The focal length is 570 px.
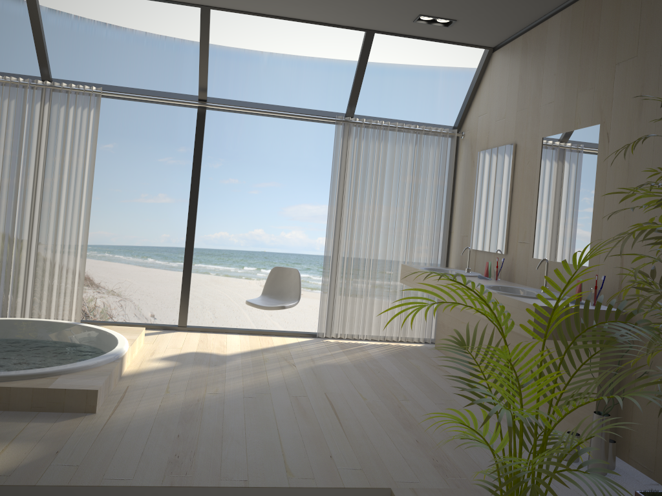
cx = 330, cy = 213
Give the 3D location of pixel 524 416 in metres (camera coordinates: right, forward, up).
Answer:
(0.56, 1.65, -0.58)

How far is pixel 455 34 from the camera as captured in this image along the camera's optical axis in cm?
476

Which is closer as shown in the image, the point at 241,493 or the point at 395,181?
the point at 241,493

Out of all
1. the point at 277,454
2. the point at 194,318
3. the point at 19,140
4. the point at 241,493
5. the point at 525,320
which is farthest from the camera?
the point at 194,318

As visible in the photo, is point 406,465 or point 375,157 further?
point 375,157

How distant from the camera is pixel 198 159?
524cm

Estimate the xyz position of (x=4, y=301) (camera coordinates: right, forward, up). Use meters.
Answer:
(-2.79, 4.89, -0.75)

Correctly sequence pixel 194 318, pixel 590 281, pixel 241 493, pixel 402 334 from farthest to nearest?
pixel 194 318 > pixel 402 334 > pixel 590 281 > pixel 241 493

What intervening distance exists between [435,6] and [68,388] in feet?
11.3

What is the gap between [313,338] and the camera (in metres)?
5.41

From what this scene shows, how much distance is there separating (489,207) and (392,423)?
2.21 metres

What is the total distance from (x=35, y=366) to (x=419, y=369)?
2.76 m

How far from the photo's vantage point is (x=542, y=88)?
415 cm

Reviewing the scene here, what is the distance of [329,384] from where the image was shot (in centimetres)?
393

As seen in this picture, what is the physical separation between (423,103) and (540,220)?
11.9 m

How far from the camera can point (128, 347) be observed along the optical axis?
397 cm

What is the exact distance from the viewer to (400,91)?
1560 centimetres

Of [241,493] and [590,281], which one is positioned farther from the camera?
[590,281]

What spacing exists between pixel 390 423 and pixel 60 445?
1.71 metres

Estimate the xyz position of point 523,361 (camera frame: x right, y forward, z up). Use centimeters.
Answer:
(128, 382, -99)

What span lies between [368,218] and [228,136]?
10.7m

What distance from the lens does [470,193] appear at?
5.24 m

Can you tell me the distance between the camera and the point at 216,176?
50.3 ft
